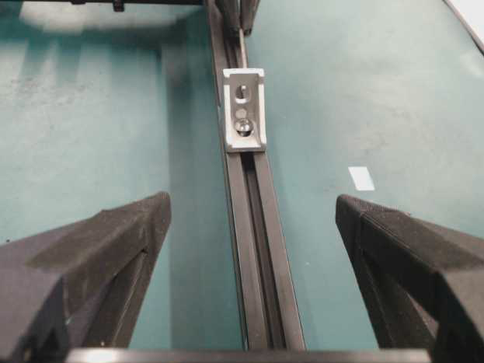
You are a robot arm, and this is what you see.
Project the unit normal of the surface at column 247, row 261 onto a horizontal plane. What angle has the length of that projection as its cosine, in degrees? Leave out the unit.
85
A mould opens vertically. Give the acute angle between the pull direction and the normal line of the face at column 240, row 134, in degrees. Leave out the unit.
7
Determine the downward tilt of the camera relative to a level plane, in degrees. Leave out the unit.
47
